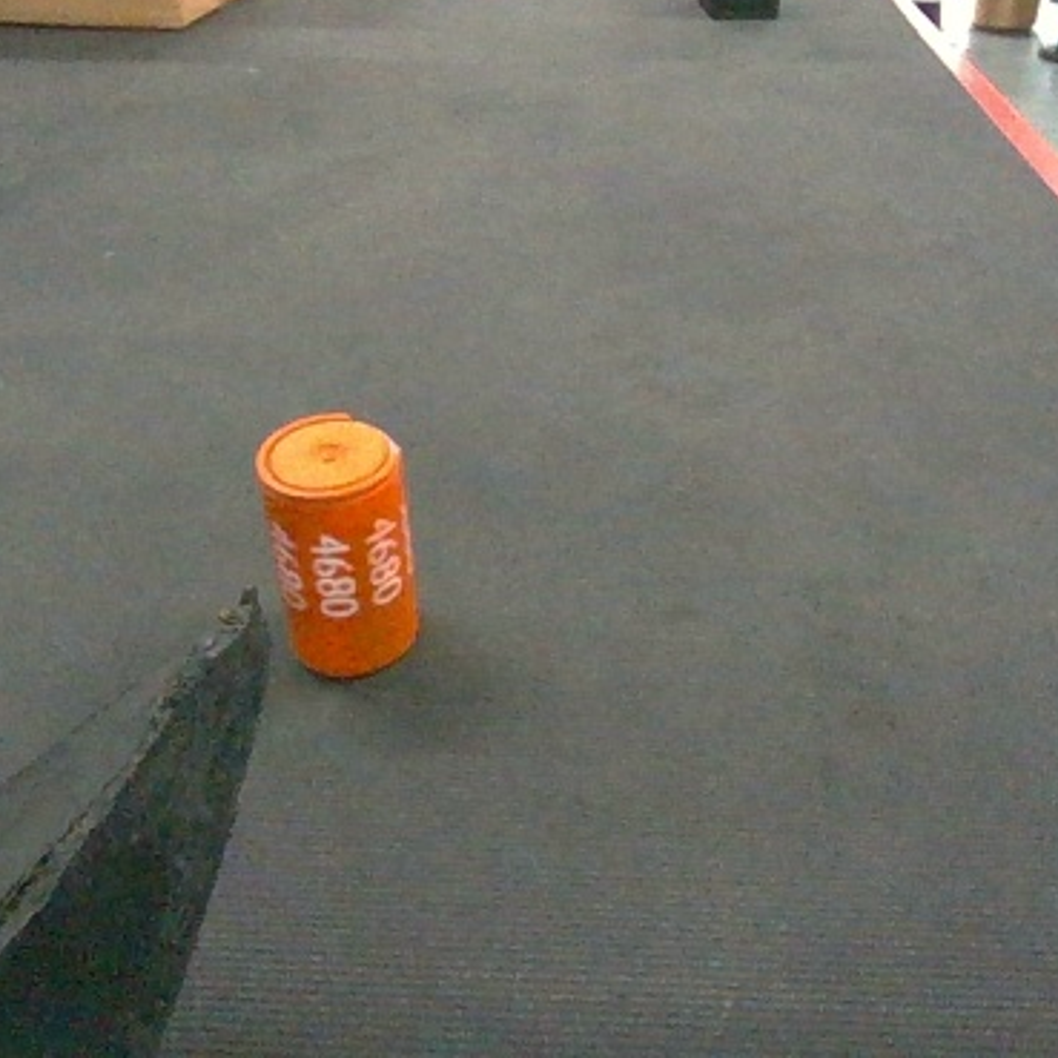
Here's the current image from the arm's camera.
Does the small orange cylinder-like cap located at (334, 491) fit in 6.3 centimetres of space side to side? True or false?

true

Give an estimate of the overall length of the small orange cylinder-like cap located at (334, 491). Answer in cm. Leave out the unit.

8.9

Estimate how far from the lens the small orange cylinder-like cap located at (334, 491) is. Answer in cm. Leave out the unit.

35.6

